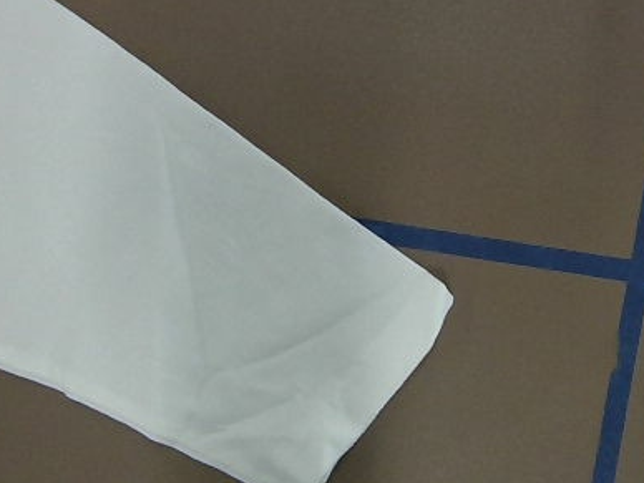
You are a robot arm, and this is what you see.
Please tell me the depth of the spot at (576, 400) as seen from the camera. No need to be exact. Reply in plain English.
The image puts the spot at (576, 400) at a depth of 338 millimetres.
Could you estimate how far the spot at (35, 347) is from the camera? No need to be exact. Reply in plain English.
The spot at (35, 347) lies at roughly 371 millimetres from the camera.
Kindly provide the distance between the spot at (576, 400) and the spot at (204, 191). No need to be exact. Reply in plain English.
Measured point to point, the spot at (576, 400) and the spot at (204, 191) are 195 millimetres apart.
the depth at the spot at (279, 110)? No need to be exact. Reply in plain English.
The distance between the lens and the spot at (279, 110) is 354 millimetres.
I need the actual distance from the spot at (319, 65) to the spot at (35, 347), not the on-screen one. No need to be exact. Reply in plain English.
The spot at (35, 347) lies at a distance from the spot at (319, 65) of about 185 millimetres.
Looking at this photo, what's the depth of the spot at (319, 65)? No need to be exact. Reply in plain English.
The camera depth at the spot at (319, 65) is 351 millimetres.
